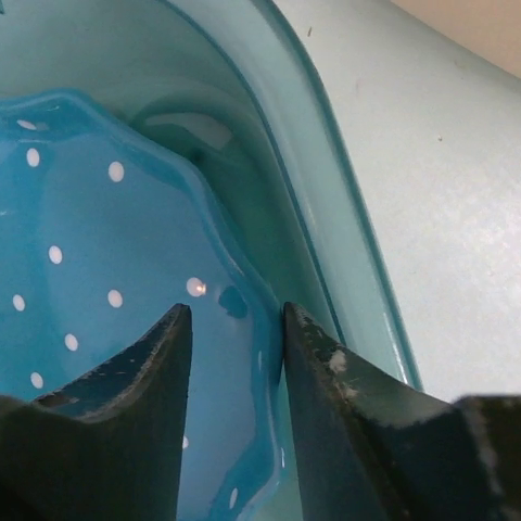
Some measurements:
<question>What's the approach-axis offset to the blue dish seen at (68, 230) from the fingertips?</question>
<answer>Approximately 0.057 meters</answer>
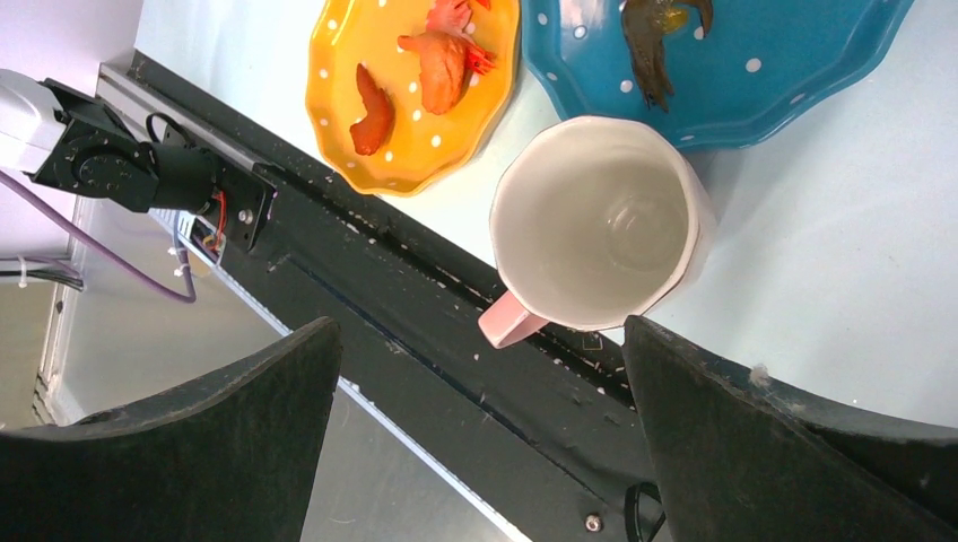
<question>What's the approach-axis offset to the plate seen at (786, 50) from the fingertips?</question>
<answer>Approximately 0.153 meters</answer>
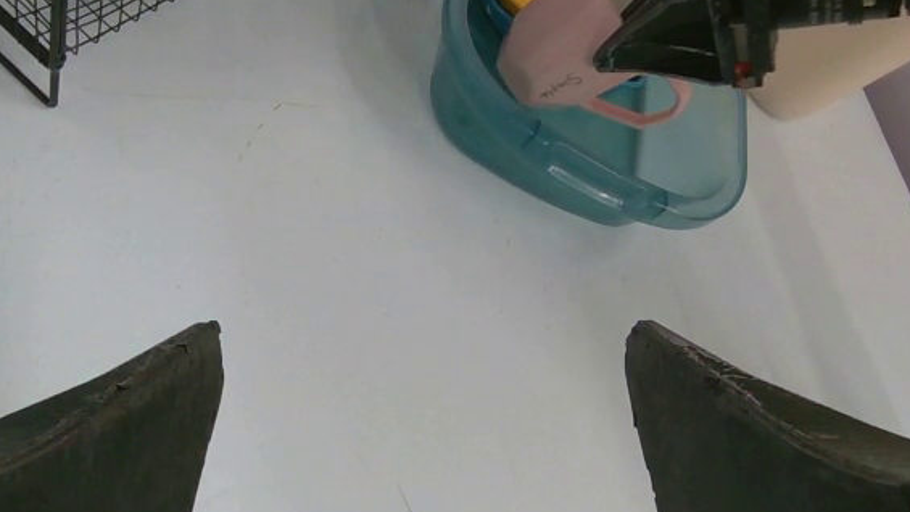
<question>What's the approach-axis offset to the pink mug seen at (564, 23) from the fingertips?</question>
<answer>Approximately 0.304 meters</answer>
